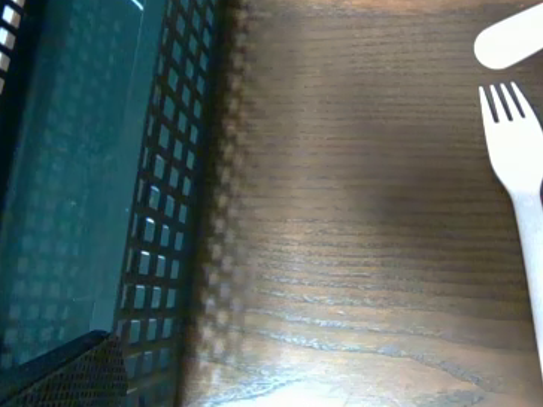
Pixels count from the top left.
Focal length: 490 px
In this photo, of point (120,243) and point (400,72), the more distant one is point (400,72).
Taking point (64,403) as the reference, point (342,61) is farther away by sixteen centimetres.
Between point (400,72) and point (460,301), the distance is eleven centimetres.
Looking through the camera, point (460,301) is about twenty centimetres away.
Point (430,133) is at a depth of twenty-two centimetres.
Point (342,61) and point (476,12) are seven centimetres apart.
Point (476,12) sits twenty-three centimetres from the camera.
